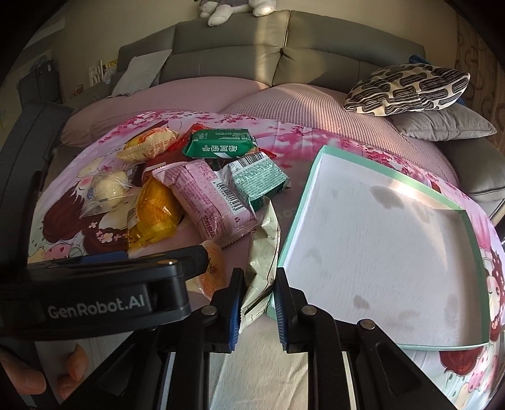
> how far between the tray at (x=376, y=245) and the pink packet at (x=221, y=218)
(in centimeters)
16.2
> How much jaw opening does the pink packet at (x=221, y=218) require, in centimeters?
4.6
